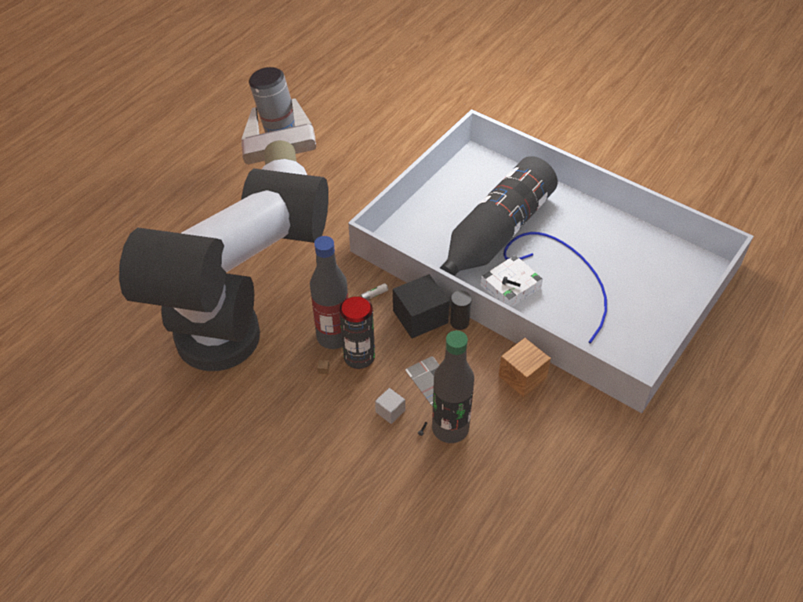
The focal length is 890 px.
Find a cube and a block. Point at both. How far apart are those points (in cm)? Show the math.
Cube: at (390, 405), depth ~ 140.2 cm
Block: at (524, 367), depth ~ 142.0 cm
Offset across the image ~ 22.2 cm
Depth offset = 142.0 - 140.2 = 1.8 cm
Total distance = sqrt(offset across the image**2 + depth offset**2) = sqrt(22.2**2 + 1.8**2) = 22.3 cm
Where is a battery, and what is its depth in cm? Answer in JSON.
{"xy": [375, 291], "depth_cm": 157.9}
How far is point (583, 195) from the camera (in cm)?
174.9
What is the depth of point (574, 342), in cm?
142.8
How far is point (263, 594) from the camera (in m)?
1.243
